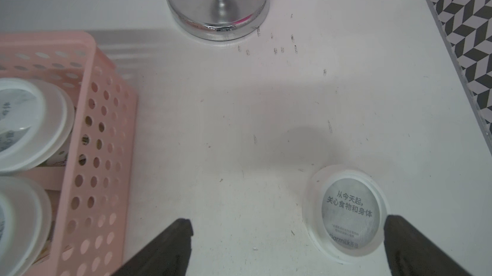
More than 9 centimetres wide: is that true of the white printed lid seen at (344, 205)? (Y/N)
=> N
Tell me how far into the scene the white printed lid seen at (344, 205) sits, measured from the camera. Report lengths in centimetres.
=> About 17.2 centimetres from the camera.
